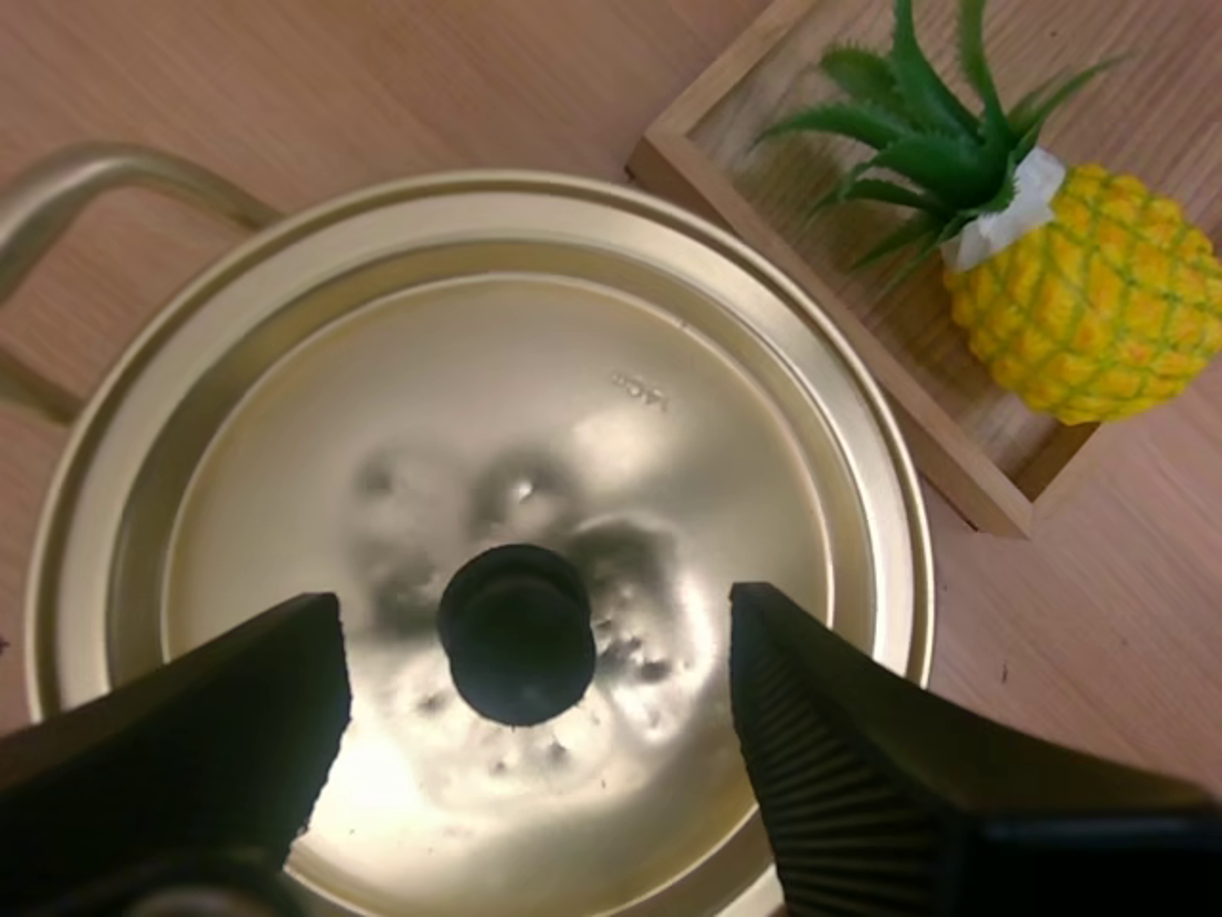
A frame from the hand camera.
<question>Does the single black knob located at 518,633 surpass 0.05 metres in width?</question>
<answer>No</answer>
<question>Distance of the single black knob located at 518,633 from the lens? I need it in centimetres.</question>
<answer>I'd say 11.8 centimetres.</answer>
